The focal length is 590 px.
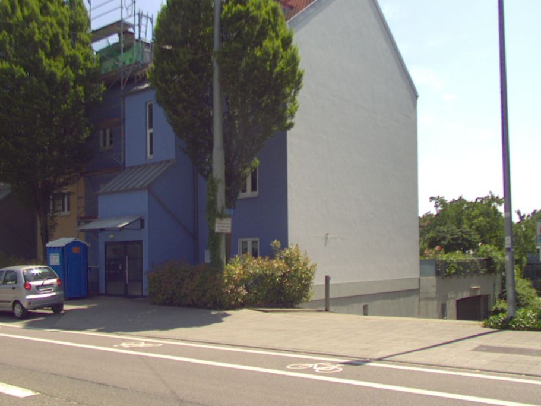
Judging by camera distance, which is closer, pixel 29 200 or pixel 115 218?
pixel 115 218

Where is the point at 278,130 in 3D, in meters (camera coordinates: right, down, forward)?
(0.21, -2.42, 21.02)

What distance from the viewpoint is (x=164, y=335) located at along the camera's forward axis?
12998 mm

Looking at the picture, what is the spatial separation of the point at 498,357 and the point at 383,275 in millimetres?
16957

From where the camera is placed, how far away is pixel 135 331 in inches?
543

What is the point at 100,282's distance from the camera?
26161 mm

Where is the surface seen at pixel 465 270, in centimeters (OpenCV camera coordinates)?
(1099, 379, 3534)

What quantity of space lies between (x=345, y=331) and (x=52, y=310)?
932cm

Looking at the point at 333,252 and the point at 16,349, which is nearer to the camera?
the point at 16,349

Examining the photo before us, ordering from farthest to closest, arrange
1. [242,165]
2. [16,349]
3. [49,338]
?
1. [242,165]
2. [49,338]
3. [16,349]

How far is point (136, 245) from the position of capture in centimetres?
2125

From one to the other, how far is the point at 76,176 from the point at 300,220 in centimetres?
1223

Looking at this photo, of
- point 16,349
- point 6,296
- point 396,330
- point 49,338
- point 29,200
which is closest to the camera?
point 16,349

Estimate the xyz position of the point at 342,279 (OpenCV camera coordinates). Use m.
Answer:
(2.74, 2.91, 23.44)

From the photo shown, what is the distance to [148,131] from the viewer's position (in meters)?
23.4

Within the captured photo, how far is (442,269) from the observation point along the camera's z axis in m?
32.6

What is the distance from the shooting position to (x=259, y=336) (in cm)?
1271

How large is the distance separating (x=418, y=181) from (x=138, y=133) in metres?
14.3

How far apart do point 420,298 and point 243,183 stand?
14163mm

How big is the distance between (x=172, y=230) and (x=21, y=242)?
11.2m

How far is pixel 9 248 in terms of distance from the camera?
28.1 metres

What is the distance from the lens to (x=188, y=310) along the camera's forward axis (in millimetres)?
17455

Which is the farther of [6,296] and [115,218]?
[115,218]
